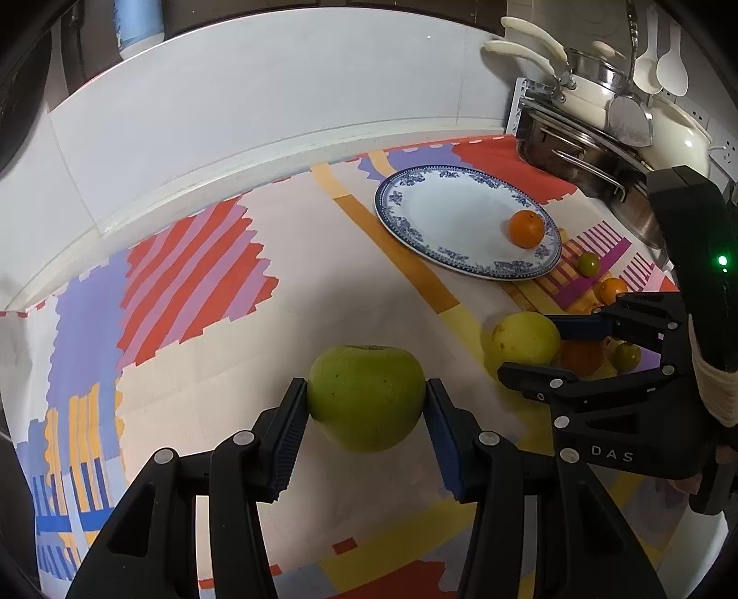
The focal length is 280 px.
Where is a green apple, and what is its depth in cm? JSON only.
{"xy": [366, 397], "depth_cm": 9.2}
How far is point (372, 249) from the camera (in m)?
0.261
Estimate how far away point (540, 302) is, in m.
0.224
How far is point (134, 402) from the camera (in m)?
0.166
